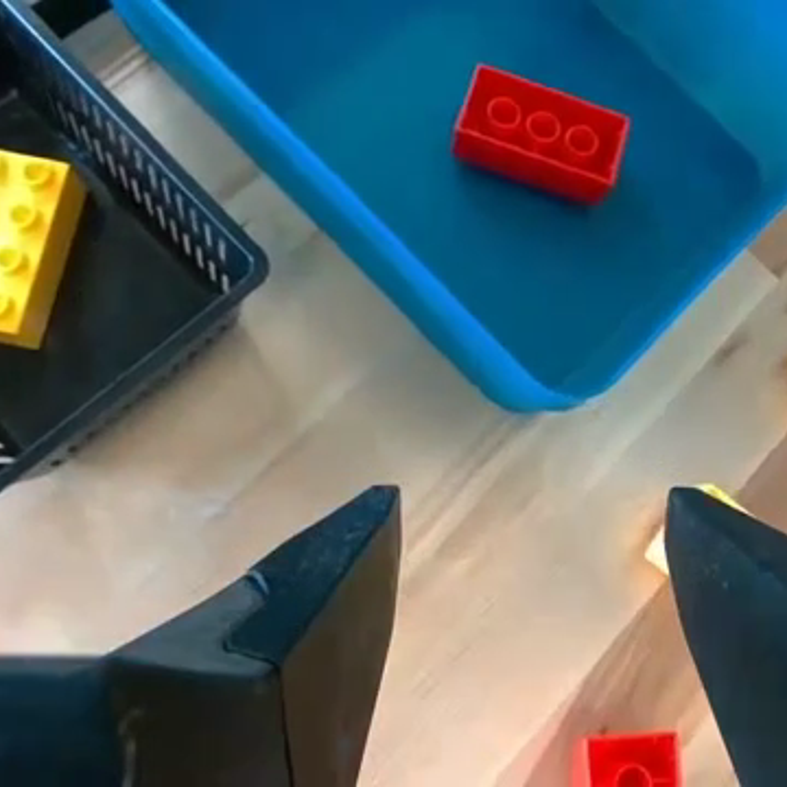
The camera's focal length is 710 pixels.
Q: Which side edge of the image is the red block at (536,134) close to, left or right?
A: right
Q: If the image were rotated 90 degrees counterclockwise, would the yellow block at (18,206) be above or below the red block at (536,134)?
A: below
